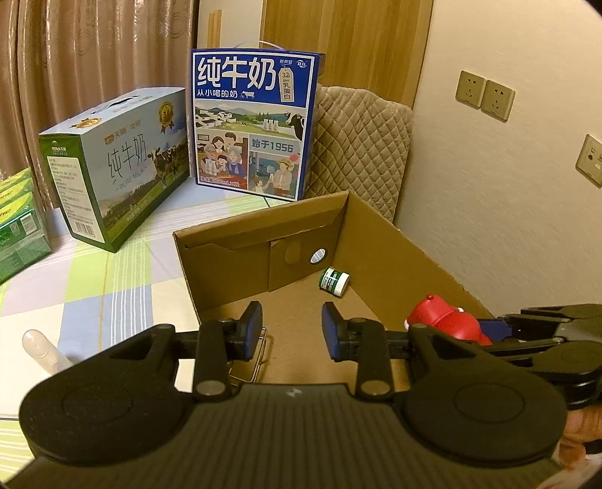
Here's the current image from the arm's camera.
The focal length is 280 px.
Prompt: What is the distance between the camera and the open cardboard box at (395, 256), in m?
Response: 0.298 m

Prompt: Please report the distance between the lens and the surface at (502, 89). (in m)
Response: 0.478 m

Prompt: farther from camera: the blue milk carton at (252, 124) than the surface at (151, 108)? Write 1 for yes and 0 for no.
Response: 1

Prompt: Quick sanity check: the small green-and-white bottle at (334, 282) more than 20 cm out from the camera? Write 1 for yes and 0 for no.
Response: 1

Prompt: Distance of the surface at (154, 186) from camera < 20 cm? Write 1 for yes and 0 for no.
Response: 0

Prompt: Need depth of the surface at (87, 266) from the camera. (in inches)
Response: 14.2 in

